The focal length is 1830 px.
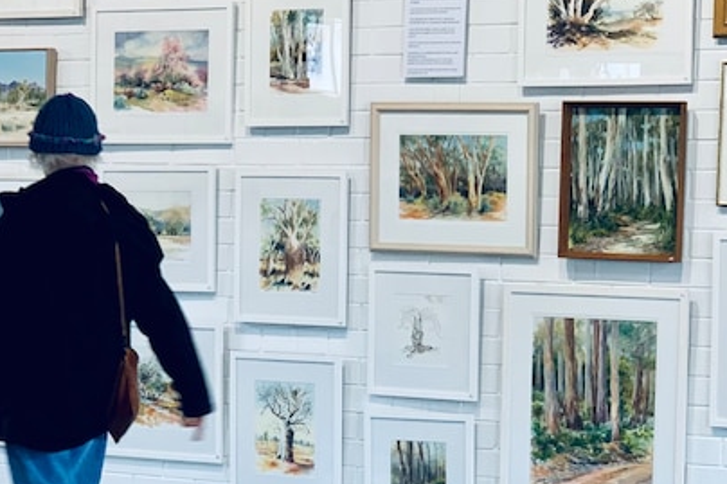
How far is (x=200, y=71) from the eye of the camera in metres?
6.42

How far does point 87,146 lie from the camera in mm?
5281

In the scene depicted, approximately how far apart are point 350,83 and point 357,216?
449mm

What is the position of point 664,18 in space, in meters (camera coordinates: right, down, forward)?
(0.94, -0.69, 5.74)

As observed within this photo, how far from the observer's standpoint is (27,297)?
16.8ft

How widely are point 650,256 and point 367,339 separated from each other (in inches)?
40.3

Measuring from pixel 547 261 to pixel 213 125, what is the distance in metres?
1.30

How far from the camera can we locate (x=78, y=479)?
17.2 feet

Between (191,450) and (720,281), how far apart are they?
198cm

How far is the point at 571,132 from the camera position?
585 cm

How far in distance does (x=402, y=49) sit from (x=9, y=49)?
1.54m

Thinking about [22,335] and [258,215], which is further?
[258,215]

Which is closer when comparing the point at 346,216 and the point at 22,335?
the point at 22,335

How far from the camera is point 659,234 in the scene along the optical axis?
5.73 metres

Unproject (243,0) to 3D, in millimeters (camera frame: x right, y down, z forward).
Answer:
(-413, -831, 6340)

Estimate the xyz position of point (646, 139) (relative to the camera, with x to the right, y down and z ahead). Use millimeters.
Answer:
(886, -320, 5753)

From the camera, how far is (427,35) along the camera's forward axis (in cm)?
605

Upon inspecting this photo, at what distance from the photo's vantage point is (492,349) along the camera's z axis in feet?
19.7

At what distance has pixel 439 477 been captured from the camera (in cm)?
604

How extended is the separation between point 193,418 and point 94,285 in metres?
0.47
